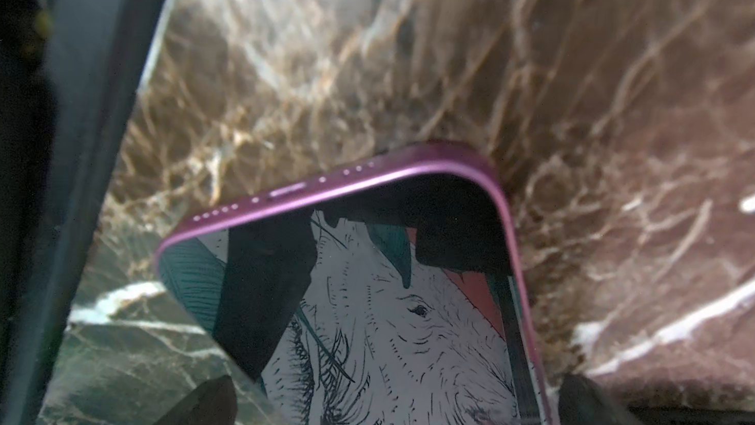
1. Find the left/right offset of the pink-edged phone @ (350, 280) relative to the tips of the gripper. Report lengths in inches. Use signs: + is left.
+0.4
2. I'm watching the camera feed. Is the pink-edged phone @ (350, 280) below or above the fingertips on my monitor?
above
